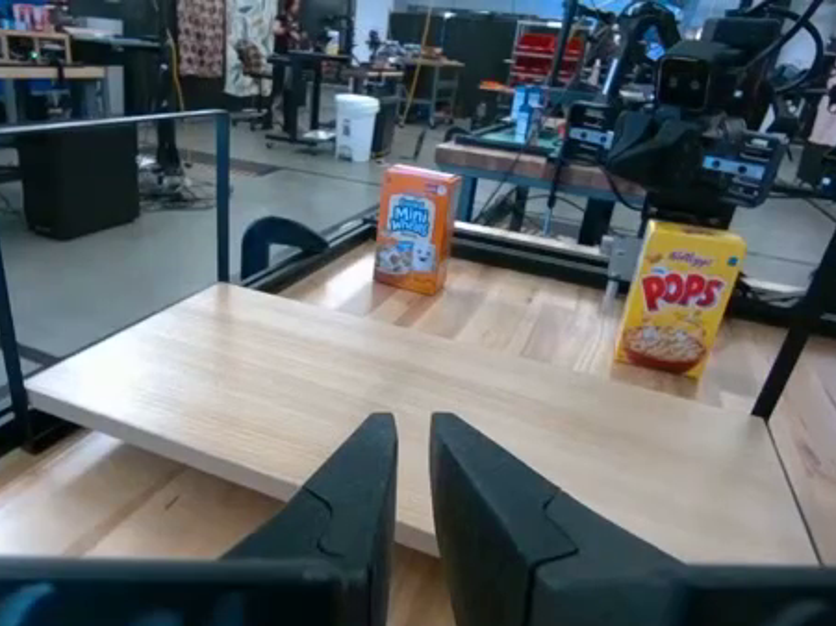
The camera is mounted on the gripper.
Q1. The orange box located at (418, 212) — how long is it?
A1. 0.125 metres

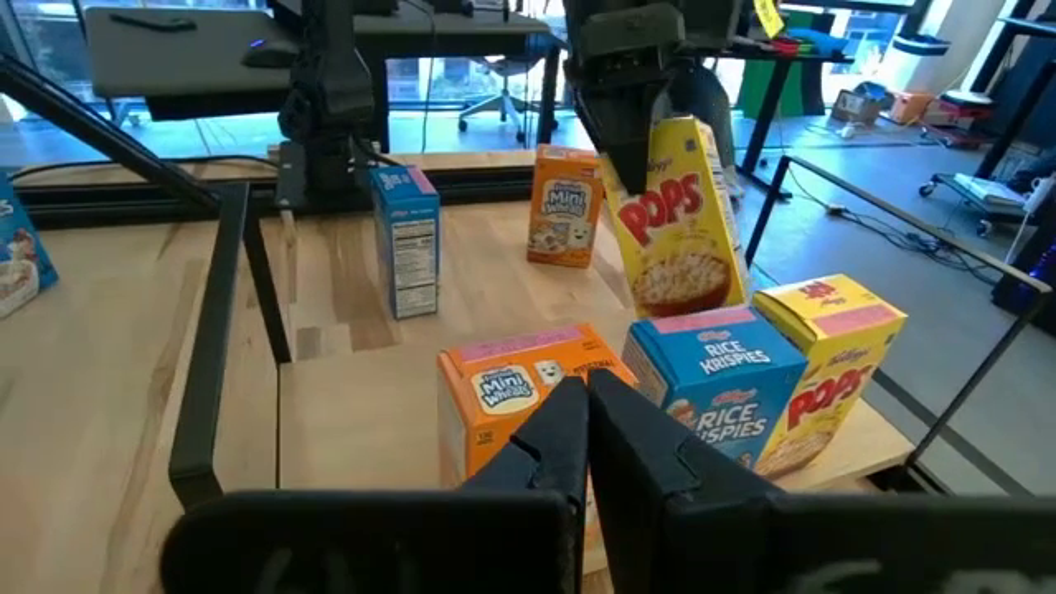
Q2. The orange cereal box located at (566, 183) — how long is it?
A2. 0.128 metres

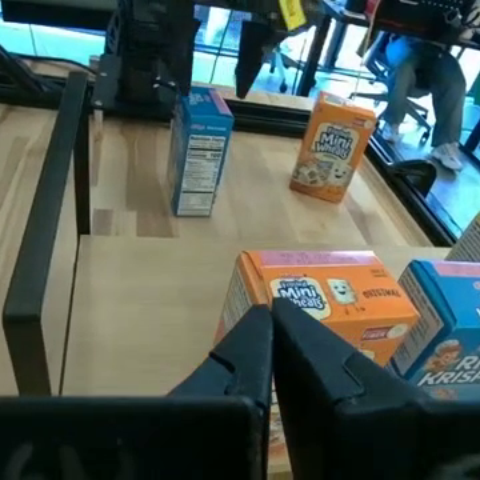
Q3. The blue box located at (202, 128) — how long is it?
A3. 0.135 metres

